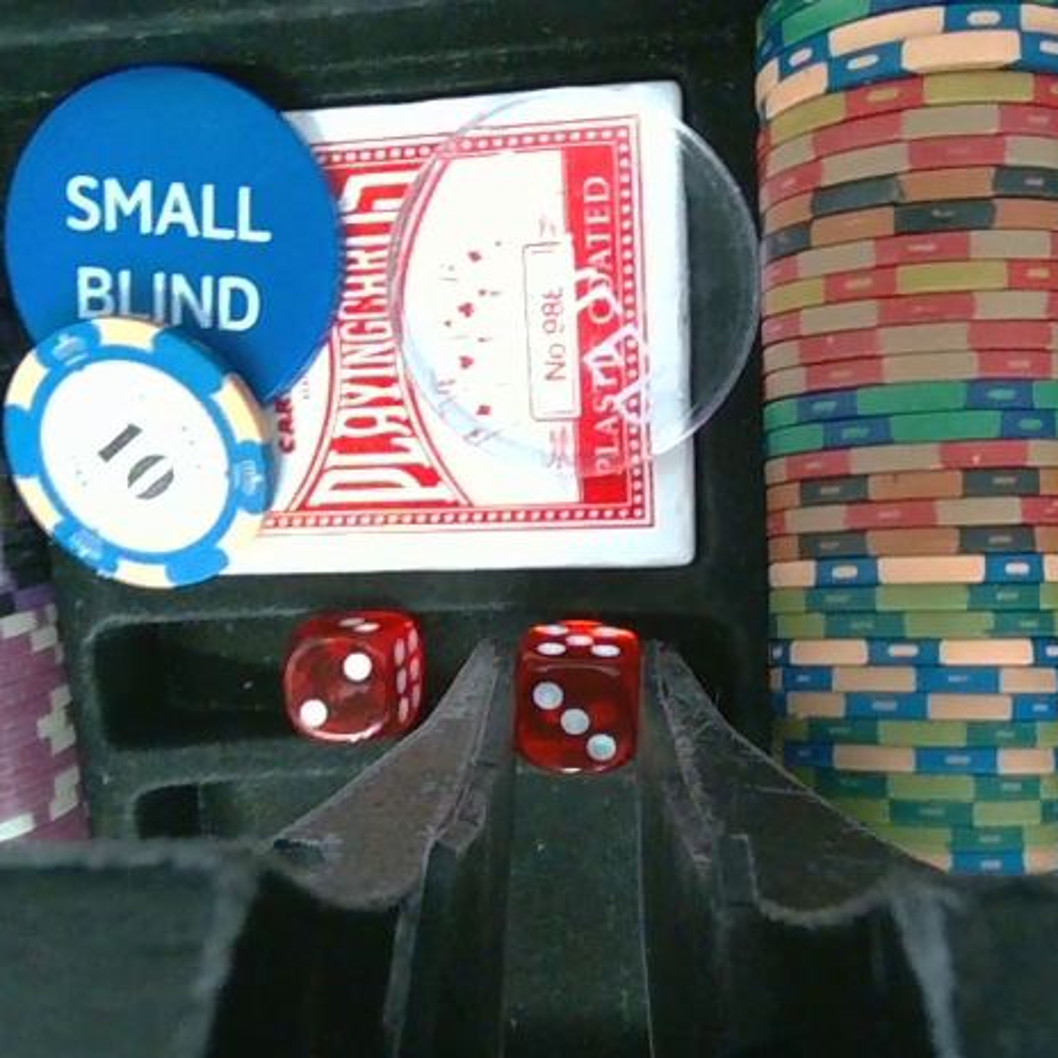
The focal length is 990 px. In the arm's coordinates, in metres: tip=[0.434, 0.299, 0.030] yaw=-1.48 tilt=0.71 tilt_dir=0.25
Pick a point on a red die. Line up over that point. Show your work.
Red die: pixel (578, 707)
Where the gripper would land: (581, 659)
Gap right in the image ≈ 0.001 m
Gap up in the image ≈ -0.004 m
Image right, in the arm's axes = (cos(yaw), sin(yaw)) = (cos(-1.48), sin(-1.48)) = (0.091, -0.996)
Image up, in the arm's axes = (-sin(yaw), cos(yaw)) = (0.996, 0.091)
Move = gap right × image right + gap up × image up = 0.001 × (0.091, -0.996) + (-0.004) × (0.996, 0.091) = (-0.004, -0.001) m
New position = tip + move = (0.434, 0.299) + (-0.004, -0.001) = (0.430, 0.298) m
Distance to move = √((-0.004)² + (-0.001)²) = 0.004 m
Lined up before moving (within 0.02 m)? 0.004 < 0.02, so yes
